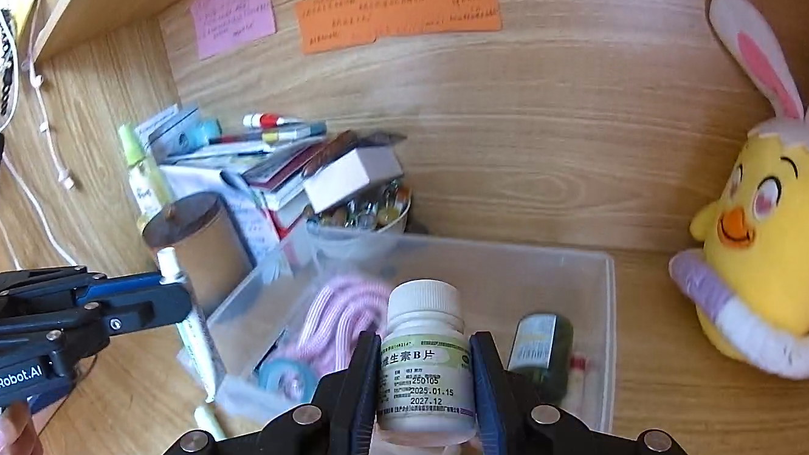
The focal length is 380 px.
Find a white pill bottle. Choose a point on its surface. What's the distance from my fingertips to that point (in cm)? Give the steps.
Where the fingertips would meet: pixel (424, 356), depth: about 12.9 cm
White pill bottle: pixel (426, 398), depth: about 9.4 cm
Forward = object depth - fingertip depth = 9.4 - 12.9 = -3.5 cm
Right of the fingertips: about 0.0 cm
Down from the fingertips: about 0.2 cm
Straight-line distance = sqrt(forward^2 + right^2 + down^2) = sqrt((-3.5)^2 + 0.0^2 + 0.2^2) = 3.5 cm
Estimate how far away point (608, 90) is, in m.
0.27
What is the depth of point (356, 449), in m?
0.07
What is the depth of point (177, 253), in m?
0.29
